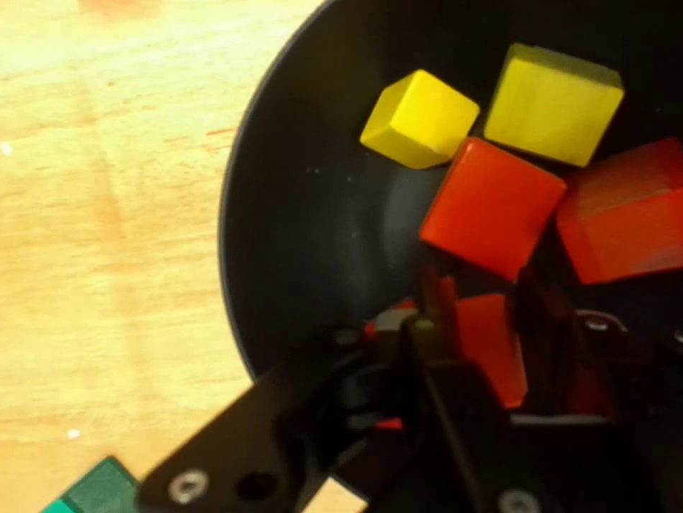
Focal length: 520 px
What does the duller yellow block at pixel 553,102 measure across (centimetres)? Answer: It measures about 3.7 cm.
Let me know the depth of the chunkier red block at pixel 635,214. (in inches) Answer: Roughly 6.2 in from the viewpoint.
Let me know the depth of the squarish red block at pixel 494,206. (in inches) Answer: Close to 6.4 in.
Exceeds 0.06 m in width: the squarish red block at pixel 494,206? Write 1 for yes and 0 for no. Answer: 0
